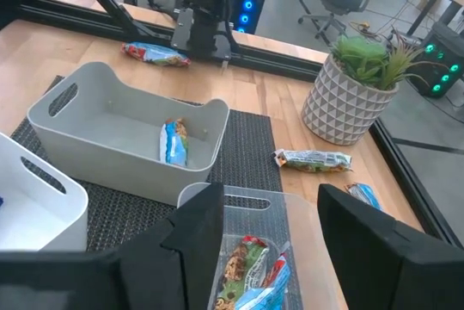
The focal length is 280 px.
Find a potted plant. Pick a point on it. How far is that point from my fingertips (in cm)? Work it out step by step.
Where the fingertips would meet: at (272, 201), depth ~ 10.9 cm
Potted plant: at (361, 74), depth ~ 44.1 cm
Ahead = object depth - fingertip depth = 44.1 - 10.9 = 33.2 cm
Right of the fingertips ~ 17.4 cm
Down from the fingertips ~ -14.6 cm
Straight-line distance = sqrt(ahead**2 + right**2 + down**2) = sqrt(33.2**2 + 17.4**2 + (-14.6)**2) = 40.2 cm
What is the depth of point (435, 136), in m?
2.56
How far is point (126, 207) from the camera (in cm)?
32.1
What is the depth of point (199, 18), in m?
0.56
